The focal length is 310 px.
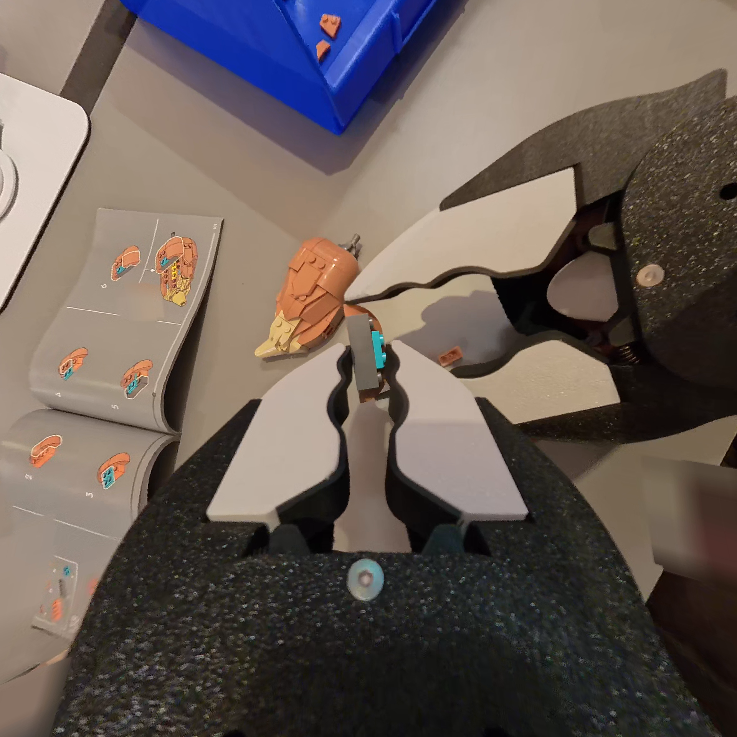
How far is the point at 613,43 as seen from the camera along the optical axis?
0.21m

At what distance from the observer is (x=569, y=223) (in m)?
0.10

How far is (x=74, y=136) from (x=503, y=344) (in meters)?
0.43

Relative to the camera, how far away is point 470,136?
226 mm

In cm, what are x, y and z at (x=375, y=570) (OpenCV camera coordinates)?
(0.1, 3.4, 5.2)

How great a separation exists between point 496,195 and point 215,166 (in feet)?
0.86

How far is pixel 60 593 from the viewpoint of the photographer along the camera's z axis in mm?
252

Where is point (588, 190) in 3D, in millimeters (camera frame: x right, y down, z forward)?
(65, -52, 91)

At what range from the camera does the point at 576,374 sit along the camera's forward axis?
0.337 feet

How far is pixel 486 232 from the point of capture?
0.344ft

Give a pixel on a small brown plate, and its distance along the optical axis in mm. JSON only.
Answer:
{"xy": [450, 355], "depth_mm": 213}

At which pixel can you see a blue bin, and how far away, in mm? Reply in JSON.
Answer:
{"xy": [339, 80], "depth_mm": 191}

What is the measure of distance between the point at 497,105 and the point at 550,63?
4.4 cm

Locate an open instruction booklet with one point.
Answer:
(119, 319)

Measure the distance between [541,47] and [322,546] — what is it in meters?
0.39

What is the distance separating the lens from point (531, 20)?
8.82 inches

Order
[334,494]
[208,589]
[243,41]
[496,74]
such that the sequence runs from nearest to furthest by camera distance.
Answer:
[208,589] < [334,494] < [243,41] < [496,74]

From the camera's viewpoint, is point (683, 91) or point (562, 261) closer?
point (683, 91)

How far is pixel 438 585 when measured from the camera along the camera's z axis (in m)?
0.05

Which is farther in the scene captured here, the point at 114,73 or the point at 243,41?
the point at 114,73
